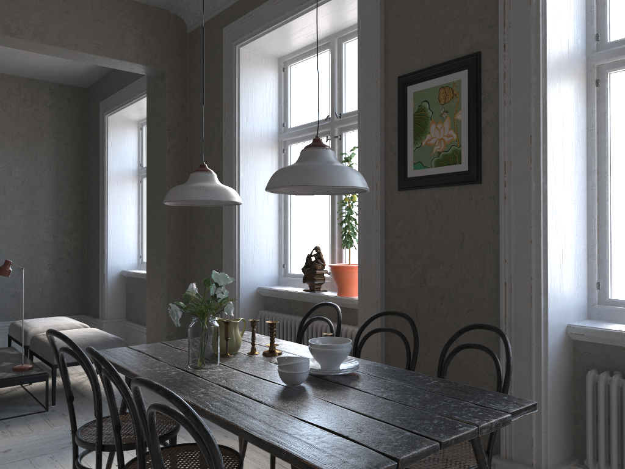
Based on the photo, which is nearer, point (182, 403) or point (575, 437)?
point (182, 403)

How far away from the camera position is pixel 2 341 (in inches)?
257

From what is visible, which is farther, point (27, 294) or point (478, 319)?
point (27, 294)

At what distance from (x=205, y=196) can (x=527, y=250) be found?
1441mm

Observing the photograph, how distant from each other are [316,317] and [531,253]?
1.32 meters

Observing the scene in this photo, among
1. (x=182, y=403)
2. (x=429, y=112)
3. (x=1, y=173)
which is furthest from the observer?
(x=1, y=173)

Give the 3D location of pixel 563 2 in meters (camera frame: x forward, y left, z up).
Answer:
(2.38, -1.00, 1.02)

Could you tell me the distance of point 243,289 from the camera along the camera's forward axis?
4199 mm

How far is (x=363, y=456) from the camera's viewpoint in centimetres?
137

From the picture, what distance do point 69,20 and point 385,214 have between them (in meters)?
3.10

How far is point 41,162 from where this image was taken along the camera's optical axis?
6.84 m

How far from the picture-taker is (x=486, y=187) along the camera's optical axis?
250 cm

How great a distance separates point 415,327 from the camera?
2602mm

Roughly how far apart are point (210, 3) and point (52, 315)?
4.60 meters

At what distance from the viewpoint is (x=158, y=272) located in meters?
4.87

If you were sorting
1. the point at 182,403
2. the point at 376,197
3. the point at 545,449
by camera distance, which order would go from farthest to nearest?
the point at 376,197, the point at 545,449, the point at 182,403

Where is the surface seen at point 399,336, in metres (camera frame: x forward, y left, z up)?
(2.63, -0.31, -0.49)

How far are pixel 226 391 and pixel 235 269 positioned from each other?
2.27 metres

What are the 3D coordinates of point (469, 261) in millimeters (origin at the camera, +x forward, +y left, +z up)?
(2573, -637, -129)

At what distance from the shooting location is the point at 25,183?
6.73 meters

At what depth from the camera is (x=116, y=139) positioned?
660 cm

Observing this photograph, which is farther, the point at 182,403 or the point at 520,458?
the point at 520,458

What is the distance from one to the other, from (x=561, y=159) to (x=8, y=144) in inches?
260
